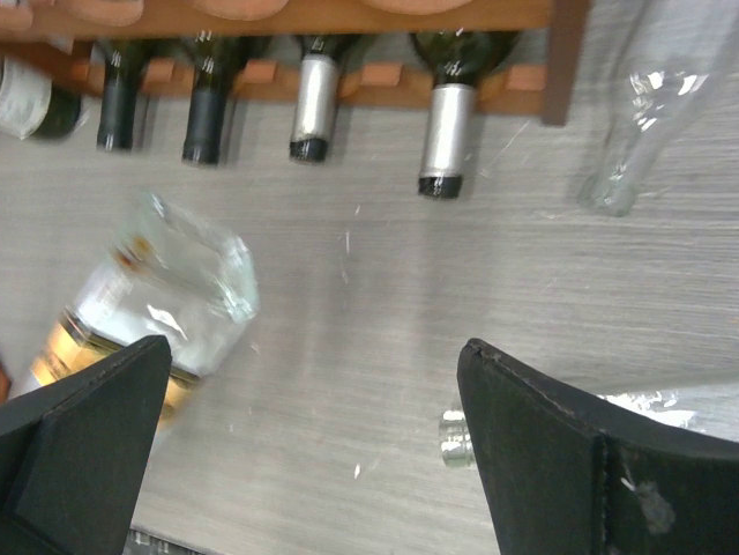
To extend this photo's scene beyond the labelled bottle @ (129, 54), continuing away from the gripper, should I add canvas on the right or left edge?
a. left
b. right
a
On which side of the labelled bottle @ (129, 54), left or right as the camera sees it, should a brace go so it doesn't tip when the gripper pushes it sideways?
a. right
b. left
b
